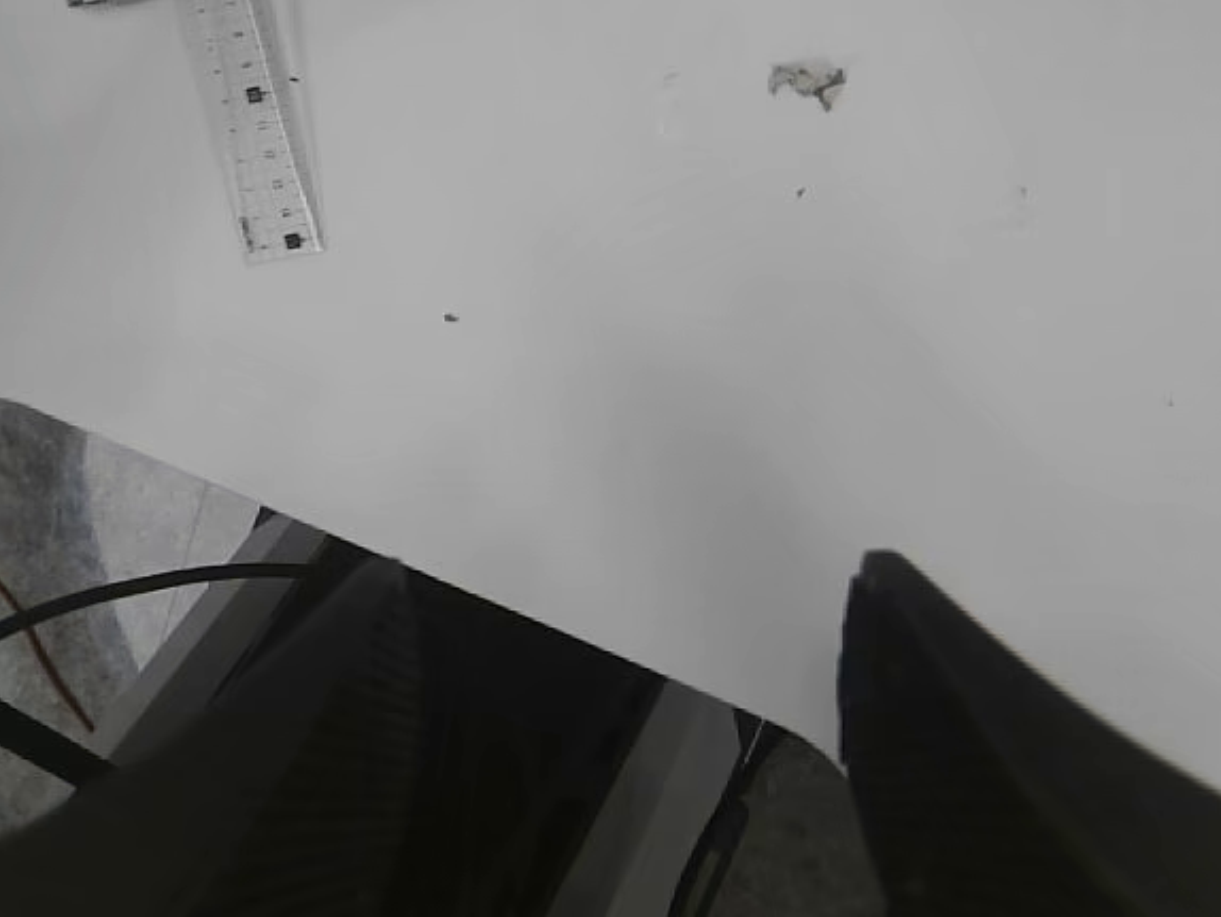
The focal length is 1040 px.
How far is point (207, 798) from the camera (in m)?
0.073
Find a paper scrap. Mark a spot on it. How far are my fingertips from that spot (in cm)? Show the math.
Where the fingertips would meet: pixel (623, 584), depth ≈ 12.1 cm
Paper scrap: pixel (805, 81), depth ≈ 33.4 cm
Forward = object depth - fingertip depth = 33.4 - 12.1 = 21.3 cm
Right of the fingertips ≈ 5.6 cm
Down from the fingertips ≈ -11.6 cm
Straight-line distance = sqrt(forward^2 + right^2 + down^2) = sqrt(21.3^2 + 5.6^2 + (-11.6)^2) = 24.9 cm
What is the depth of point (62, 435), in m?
1.195
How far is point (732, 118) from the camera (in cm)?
33.8
